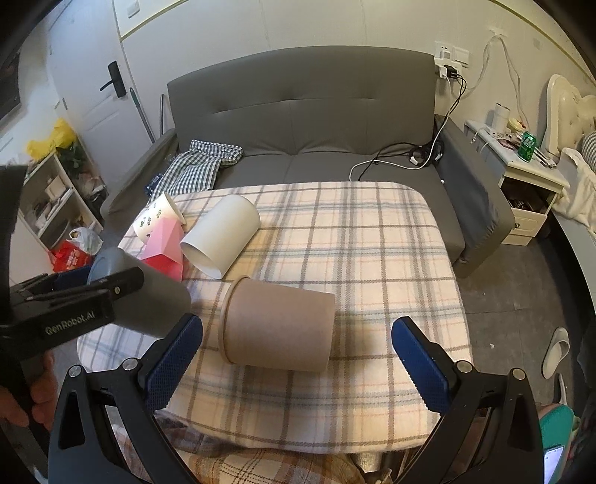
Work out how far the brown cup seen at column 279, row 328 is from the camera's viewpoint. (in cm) Depth: 16.4 cm.
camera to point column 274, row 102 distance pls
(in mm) Maybe 758 mm.
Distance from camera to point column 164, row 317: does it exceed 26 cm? no
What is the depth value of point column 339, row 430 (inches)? Point column 339, row 430 sits about 6.3 in away.
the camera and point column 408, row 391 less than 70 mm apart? no
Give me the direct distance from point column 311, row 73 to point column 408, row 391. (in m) Around 0.922 m.
